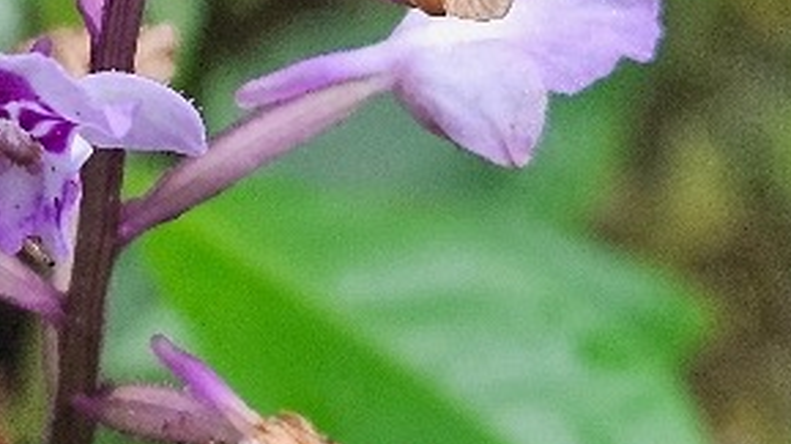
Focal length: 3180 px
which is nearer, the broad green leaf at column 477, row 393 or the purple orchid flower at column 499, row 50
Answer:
purple orchid flower
